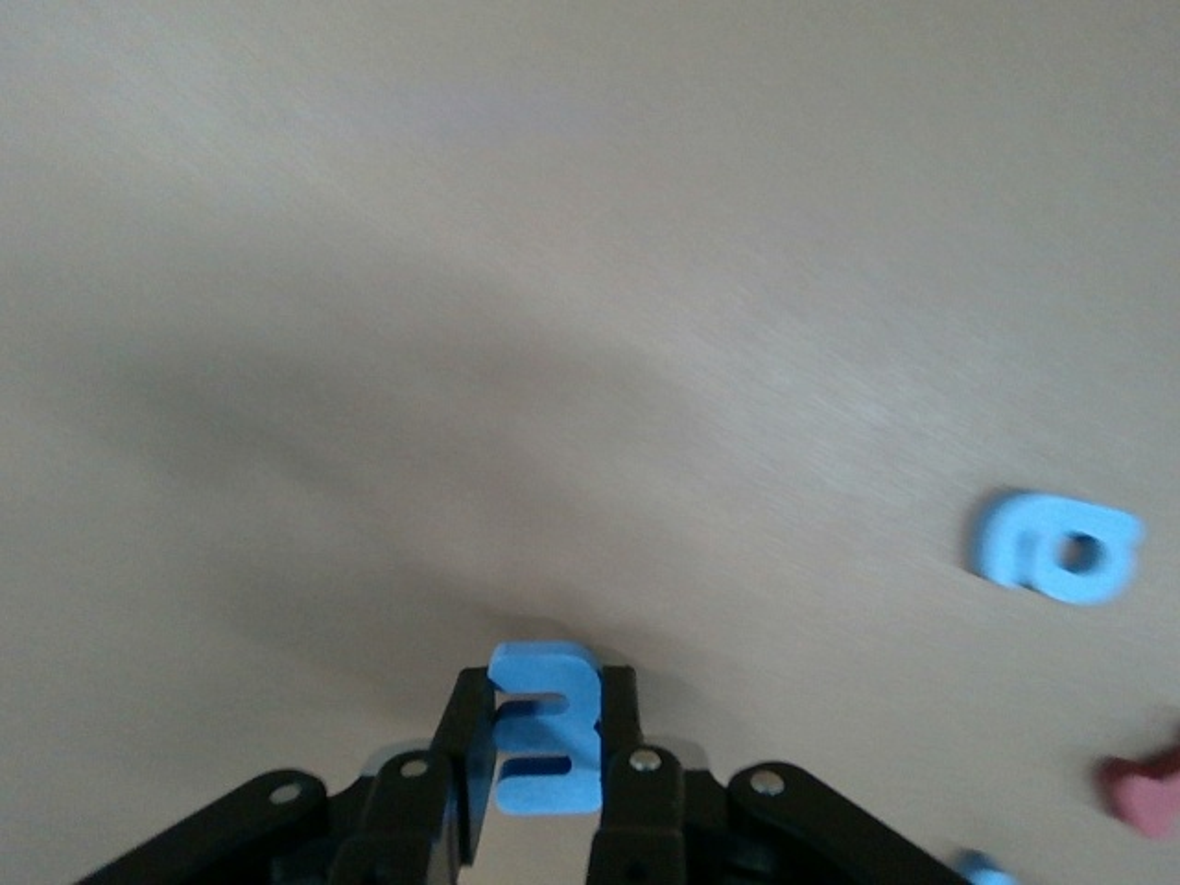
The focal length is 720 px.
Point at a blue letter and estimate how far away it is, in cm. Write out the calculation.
Pixel: (546, 729)
Opposite edges: (544, 642), (544, 814)
Apparent size = 814 − 642 = 172 px
Physical size ≈ 3.9 cm
Distance from the camera = focal length × physical size ÷ apparent size = 720 × 3.9 ÷ 172 = 16.3 cm
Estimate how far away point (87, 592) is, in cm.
16.5
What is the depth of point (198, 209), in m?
0.158
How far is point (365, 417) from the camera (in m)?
0.162
